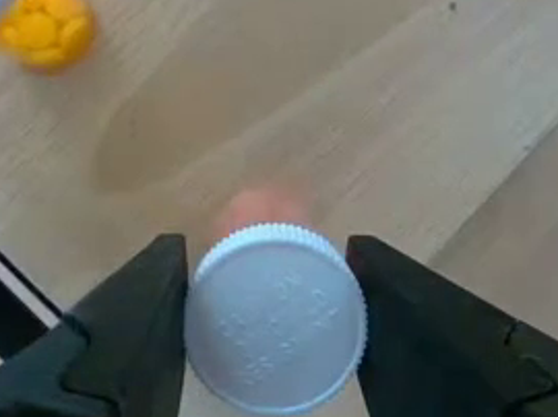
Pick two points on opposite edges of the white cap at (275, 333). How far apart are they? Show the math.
Real size: about 2.6 cm
Endpoints: (275, 226), (275, 415)
Apparent size = 415 - 226 = 189 px
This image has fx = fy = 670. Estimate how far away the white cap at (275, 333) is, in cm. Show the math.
Distance from the camera = focal length * real size / apparent size = 670 * 2.6 / 189 = 9.2 cm
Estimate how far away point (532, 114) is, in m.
0.157
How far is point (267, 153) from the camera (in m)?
0.162
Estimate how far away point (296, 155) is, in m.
0.161
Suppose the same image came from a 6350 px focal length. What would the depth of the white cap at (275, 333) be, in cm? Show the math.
Distance from the camera = focal length * real size / apparent size = 6350 * 2.6 / 189 = 87.4 cm
